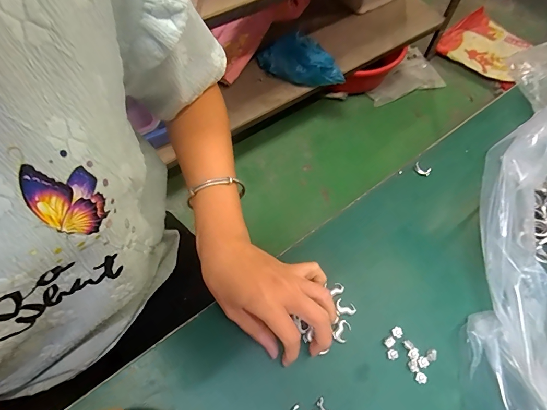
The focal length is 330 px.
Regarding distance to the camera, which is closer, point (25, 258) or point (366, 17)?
point (25, 258)

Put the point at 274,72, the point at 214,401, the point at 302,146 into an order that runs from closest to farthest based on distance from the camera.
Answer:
the point at 214,401 < the point at 274,72 < the point at 302,146

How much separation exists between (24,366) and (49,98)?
0.834ft

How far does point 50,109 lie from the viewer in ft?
0.59

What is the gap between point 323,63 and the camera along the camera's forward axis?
1.07m

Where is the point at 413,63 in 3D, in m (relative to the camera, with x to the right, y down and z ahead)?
(0.641, -0.645, 1.521)

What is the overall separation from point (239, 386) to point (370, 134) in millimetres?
1178

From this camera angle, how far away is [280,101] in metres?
1.17

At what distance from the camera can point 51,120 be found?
17.9 cm

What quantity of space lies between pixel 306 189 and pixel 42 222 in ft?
3.54

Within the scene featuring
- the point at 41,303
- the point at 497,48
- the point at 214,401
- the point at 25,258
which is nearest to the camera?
the point at 25,258

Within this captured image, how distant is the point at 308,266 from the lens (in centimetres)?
31.0

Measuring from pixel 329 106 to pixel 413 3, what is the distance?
0.54m

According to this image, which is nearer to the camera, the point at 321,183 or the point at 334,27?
the point at 321,183

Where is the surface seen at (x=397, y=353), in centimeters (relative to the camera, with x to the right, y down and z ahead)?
(11.4, 13.7, 30.5)

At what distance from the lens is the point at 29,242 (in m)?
0.18

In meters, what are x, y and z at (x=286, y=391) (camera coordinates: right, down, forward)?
(0.011, 0.162, 0.289)

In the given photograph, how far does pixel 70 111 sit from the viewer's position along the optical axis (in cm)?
18.5

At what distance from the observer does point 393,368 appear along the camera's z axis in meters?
0.30

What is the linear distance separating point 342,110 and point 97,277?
126.3 cm

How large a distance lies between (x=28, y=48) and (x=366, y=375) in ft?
1.11

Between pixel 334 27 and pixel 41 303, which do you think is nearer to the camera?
pixel 41 303

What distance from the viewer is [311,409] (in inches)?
11.12
